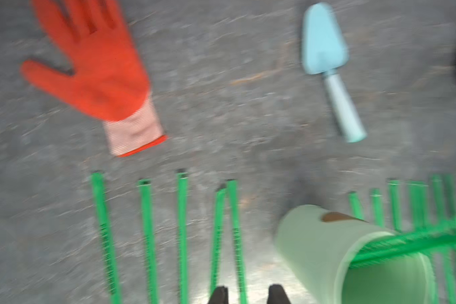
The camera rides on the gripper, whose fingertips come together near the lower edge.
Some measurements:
In image space from the wrist cam, does the gripper go up or down toward the light blue trowel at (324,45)? Format: JSON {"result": "up"}
What forward distance along the gripper's pointing direction separates the fingertips from the pale mint-green cylindrical cup, in meters? Format: JSON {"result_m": 0.107}
How far ahead, along the approach direction, is the light blue trowel from the gripper fingers, in meters? Format: JSON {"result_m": 0.338}
What translation, sideways and vertical only, points the jaws at the pale mint-green cylindrical cup, in meters? Format: JSON Count right and down as positive. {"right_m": 0.153, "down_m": 0.157}
On which side, left or right, of the fingers is the light blue trowel? Format: JSON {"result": "right"}
